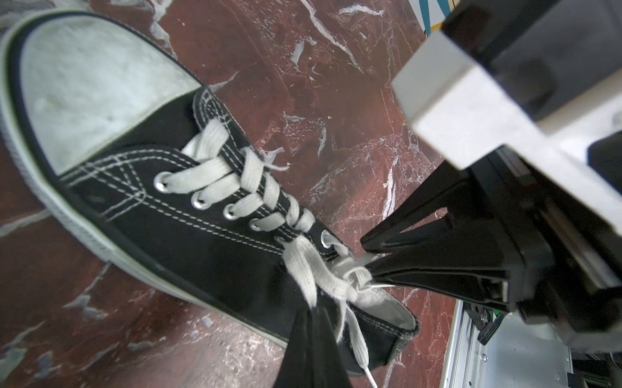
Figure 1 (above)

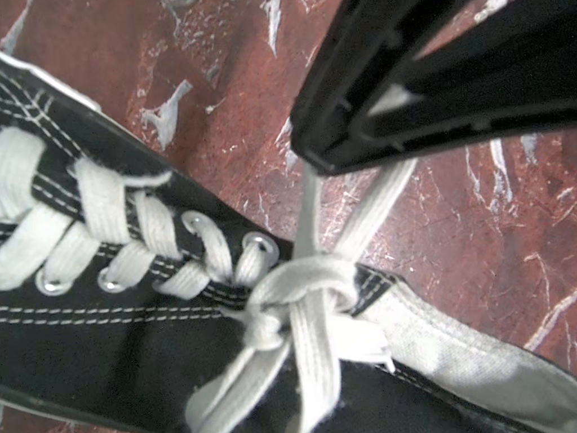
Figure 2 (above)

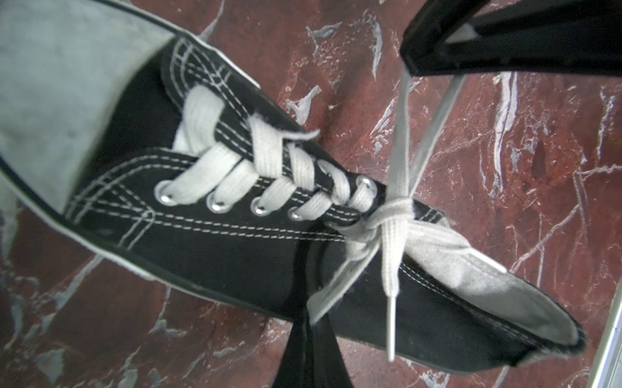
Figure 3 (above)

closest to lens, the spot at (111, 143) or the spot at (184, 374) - The spot at (111, 143).
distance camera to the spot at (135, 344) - 10 cm.
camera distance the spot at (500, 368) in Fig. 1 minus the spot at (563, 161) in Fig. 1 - 28 cm.
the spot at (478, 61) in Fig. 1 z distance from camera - 5 cm.
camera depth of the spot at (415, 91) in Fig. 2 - 9 cm.
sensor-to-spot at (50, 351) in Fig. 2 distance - 9 cm.
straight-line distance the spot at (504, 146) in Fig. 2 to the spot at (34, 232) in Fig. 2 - 20 cm.
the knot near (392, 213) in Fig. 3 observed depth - 8 cm.
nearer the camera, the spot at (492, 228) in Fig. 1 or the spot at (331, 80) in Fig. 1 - The spot at (492, 228) in Fig. 1.
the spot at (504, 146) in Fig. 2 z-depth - 20 cm.
